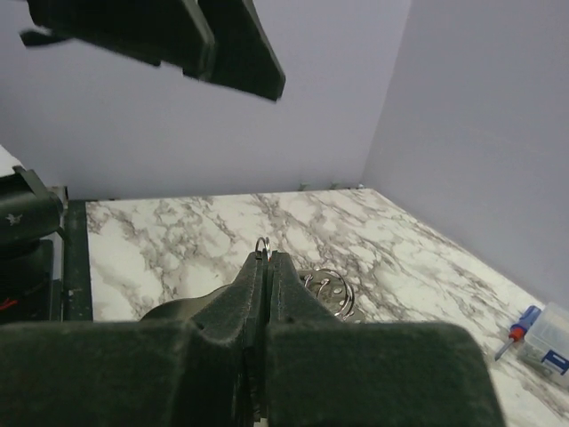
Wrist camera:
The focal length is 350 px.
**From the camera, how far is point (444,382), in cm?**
Approx. 2.9 cm.

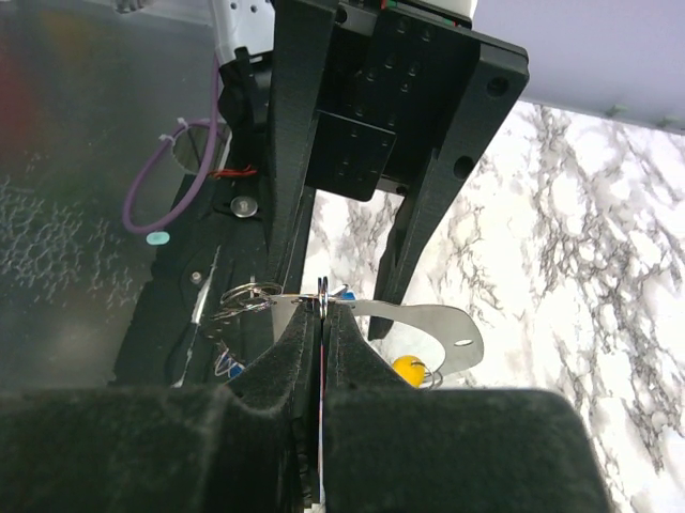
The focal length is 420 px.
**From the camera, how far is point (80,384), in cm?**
Approx. 36.7 cm.

